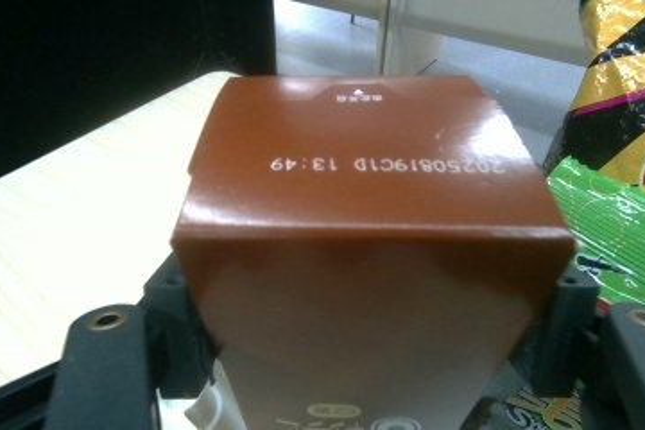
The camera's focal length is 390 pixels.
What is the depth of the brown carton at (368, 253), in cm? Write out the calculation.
True span: about 5.8 cm
Endpoints: (174, 253), (572, 253)
Span in the image = 572 - 174 = 398 px
Depth = focal length * true span / span in the image = 390 * 5.8 / 398 = 5.7 cm
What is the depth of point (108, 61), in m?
1.077
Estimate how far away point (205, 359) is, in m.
0.075
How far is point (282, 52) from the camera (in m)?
2.126
